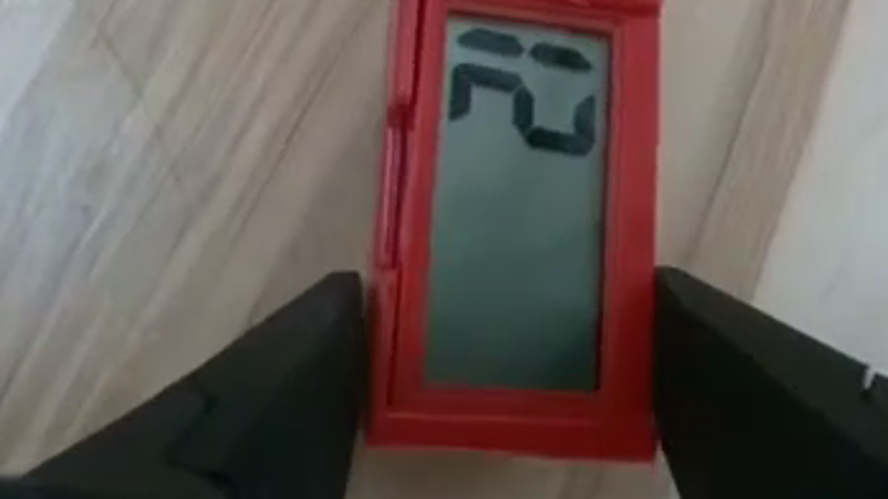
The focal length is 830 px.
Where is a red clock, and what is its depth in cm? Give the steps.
Pixel: (520, 138)
Edge pixels: (379, 199), (654, 204)
Size in pixels = sqrt((654 - 379)**2 + (204 - 199)**2) = 275 px
Physical size ~ 3.3 cm
Distance from the camera = focal length * physical size / size in pixels = 830 * 3.3 / 275 = 10.0 cm
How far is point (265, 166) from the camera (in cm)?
10.2
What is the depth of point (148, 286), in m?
0.10
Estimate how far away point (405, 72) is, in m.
0.10
